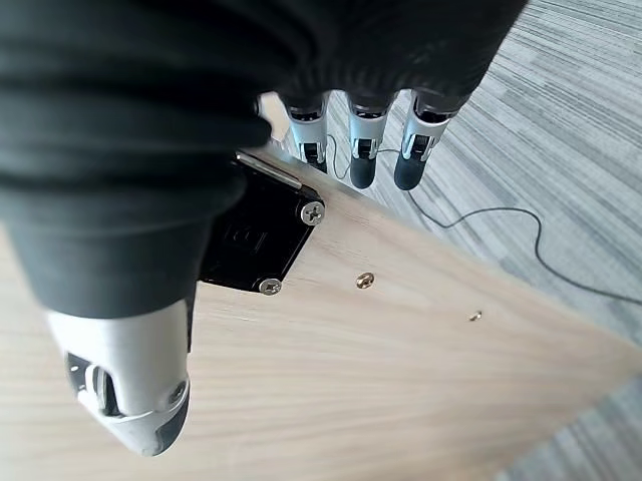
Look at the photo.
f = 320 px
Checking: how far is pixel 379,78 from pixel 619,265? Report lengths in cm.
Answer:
80.3 cm.
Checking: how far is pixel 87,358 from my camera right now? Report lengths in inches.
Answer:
2.5 in.
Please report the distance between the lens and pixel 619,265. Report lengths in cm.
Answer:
61.1 cm.
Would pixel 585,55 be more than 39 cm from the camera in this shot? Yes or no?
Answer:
Yes.
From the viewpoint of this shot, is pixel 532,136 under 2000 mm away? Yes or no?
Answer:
Yes.
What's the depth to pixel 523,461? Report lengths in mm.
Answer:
645 mm.
